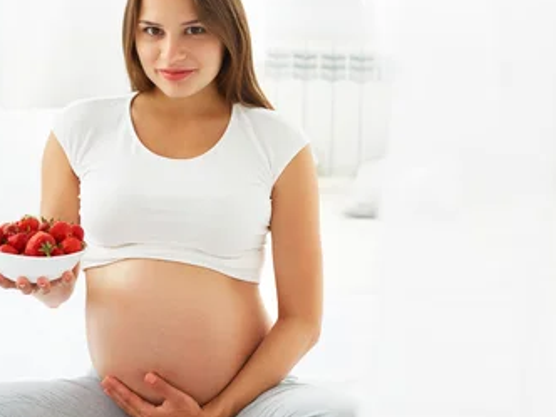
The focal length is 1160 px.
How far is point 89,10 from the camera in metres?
2.63

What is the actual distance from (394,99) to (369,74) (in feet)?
6.25

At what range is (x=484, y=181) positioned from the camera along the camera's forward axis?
0.71m

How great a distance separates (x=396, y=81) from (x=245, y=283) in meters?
0.71

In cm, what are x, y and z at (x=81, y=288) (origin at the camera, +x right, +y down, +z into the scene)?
(-36, 15, 213)

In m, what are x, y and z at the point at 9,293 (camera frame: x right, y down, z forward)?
(-0.49, 0.15, 2.09)

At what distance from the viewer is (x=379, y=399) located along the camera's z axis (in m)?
0.76

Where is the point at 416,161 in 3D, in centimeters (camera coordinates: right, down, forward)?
(9, -3, 72)

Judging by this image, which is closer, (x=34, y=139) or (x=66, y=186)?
(x=66, y=186)

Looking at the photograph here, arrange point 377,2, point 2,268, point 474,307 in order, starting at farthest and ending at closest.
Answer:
point 377,2
point 2,268
point 474,307

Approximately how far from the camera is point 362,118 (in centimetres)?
268

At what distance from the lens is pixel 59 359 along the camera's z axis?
1.79 m

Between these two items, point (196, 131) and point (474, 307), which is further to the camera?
point (196, 131)

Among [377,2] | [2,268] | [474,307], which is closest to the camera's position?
[474,307]

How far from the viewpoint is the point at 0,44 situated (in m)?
2.62

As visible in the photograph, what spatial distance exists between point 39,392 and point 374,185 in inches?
50.4

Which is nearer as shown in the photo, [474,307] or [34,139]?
[474,307]

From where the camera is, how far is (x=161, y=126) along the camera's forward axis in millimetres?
1466

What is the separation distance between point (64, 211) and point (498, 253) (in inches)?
34.7

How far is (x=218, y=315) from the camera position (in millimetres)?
1378

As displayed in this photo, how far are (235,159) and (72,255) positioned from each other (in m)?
0.25

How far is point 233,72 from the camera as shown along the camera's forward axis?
1446 mm

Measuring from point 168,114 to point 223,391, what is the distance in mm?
358
